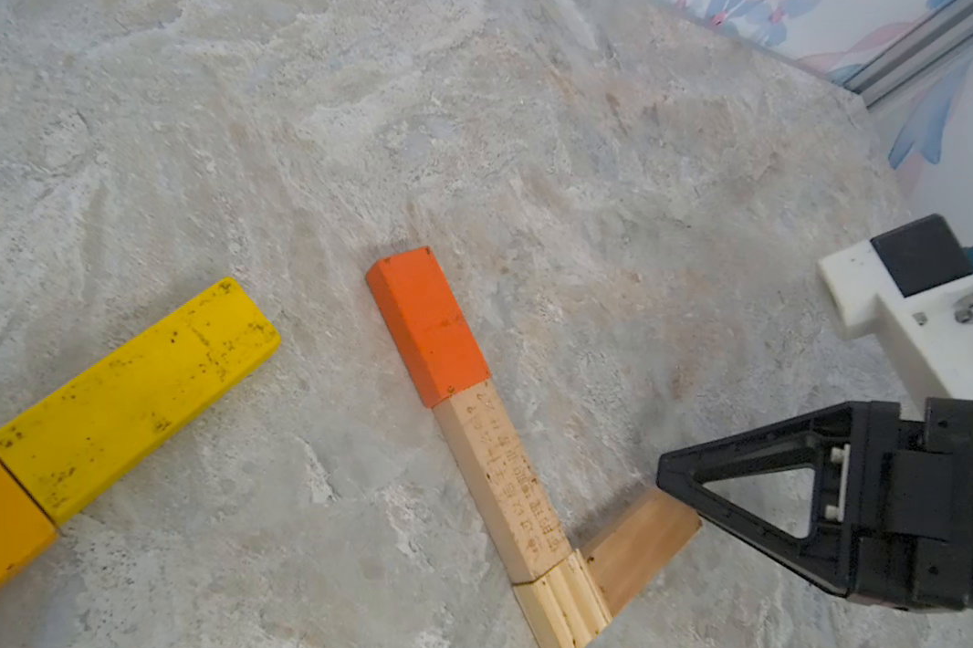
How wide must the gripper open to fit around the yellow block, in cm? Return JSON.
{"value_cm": 3.1}
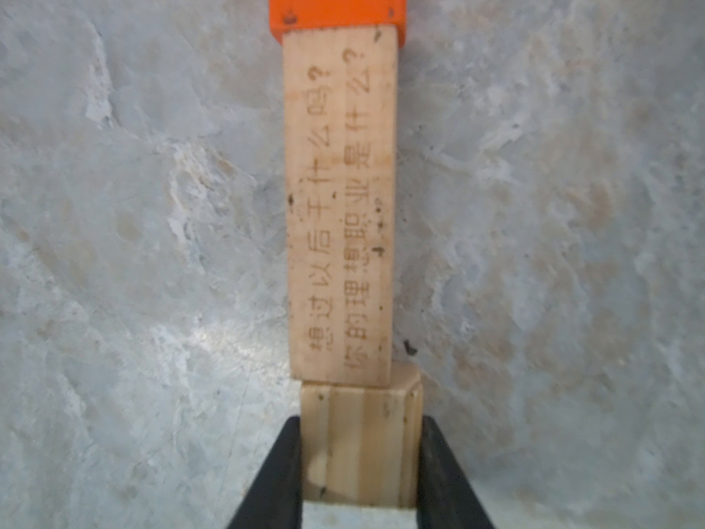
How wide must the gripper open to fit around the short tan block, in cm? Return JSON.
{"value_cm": 2.9}
